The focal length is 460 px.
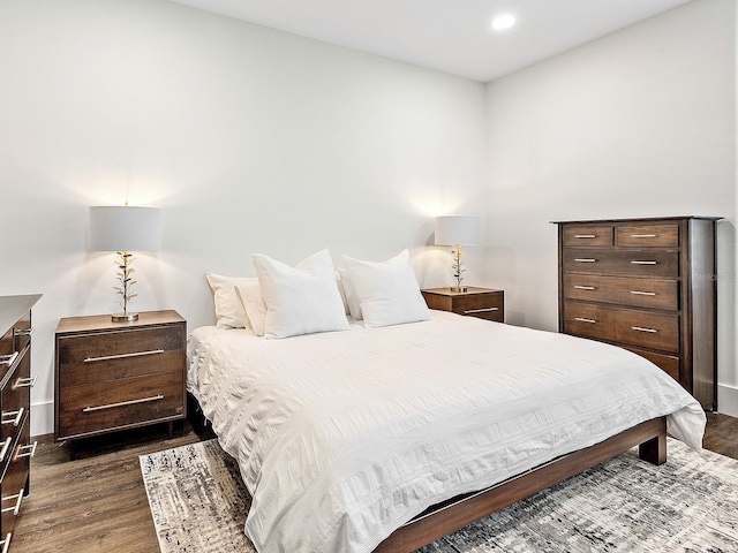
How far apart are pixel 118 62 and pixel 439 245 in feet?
9.69

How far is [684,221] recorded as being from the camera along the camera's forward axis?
9.29 ft

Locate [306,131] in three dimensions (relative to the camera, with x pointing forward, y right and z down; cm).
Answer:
(363, -50, -115)

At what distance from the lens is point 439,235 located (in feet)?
13.6

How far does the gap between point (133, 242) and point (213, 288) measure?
715mm

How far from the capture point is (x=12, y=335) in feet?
5.07

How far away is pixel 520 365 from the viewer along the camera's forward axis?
6.60 ft

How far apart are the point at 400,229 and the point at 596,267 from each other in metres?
1.66

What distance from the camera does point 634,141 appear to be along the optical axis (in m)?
3.54

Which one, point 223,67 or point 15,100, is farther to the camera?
point 223,67

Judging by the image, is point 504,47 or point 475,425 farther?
point 504,47

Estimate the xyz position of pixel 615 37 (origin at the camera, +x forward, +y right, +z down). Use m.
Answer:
(3.62, 1.95, -1.90)

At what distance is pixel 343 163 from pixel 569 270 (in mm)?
2010

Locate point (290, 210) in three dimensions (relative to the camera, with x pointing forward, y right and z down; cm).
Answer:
(358, -62, -52)

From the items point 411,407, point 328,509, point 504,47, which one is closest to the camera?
point 328,509

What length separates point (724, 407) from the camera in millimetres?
3053

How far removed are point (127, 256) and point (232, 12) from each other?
186 centimetres

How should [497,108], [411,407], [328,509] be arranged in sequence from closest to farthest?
1. [328,509]
2. [411,407]
3. [497,108]

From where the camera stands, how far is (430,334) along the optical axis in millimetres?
2768

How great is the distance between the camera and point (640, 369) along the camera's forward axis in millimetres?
2191

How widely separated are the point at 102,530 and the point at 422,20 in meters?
3.61

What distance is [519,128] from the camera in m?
4.45

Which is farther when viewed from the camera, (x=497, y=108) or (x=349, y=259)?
(x=497, y=108)
